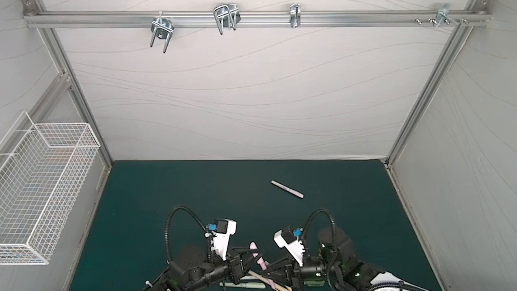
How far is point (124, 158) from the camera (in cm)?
125.9
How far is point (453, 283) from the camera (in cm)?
93.6
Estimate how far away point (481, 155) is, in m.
0.824
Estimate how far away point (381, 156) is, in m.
1.270
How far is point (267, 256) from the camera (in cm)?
73.6
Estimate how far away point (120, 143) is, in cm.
119.6
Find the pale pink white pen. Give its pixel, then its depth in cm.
(288, 188), 115.0 cm
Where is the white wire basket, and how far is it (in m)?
(20, 196), 0.713 m
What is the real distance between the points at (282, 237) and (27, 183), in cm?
64.5
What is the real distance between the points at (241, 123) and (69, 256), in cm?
75.7
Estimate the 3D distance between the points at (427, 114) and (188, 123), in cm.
86.7
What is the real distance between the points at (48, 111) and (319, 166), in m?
0.966
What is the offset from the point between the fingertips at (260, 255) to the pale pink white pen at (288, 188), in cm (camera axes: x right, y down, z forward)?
13.6, -16.6, 40.8
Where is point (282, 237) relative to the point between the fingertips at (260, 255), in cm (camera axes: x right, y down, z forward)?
4.8, -5.1, -4.3
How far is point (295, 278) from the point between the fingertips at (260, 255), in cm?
10.3
